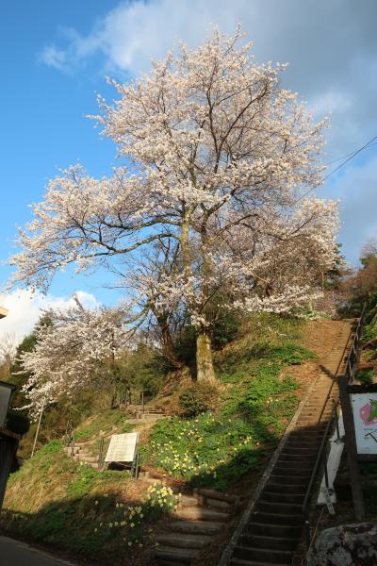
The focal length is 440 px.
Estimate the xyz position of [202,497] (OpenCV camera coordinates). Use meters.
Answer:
(0.33, 5.12, 10.61)

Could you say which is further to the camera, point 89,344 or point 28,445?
point 28,445

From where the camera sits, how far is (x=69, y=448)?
18094 millimetres

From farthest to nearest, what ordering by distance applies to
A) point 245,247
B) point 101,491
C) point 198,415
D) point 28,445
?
point 28,445, point 245,247, point 198,415, point 101,491

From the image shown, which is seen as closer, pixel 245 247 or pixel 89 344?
pixel 89 344

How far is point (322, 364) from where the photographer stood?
1709cm

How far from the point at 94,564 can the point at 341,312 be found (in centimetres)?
2877

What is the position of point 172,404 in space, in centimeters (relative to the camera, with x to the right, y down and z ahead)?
(-62, 487, 1786)

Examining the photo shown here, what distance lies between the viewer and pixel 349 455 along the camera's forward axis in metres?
7.37

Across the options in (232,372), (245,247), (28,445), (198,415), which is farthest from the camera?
(28,445)

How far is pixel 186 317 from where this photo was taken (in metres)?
23.7

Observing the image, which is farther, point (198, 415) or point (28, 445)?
point (28, 445)

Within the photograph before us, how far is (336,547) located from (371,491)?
3.35 m

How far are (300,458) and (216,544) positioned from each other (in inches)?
121

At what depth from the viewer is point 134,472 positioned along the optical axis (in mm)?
12719

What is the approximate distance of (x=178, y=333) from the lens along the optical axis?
24.3 meters

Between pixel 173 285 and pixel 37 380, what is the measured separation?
257 inches

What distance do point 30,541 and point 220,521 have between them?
643 cm

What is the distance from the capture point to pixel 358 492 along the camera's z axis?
7.23 metres

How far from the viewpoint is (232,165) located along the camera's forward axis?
1712cm

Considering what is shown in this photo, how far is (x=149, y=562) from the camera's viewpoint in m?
8.81

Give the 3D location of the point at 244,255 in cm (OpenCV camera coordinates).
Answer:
(305, -151, 2420)

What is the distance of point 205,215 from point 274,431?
30.1ft
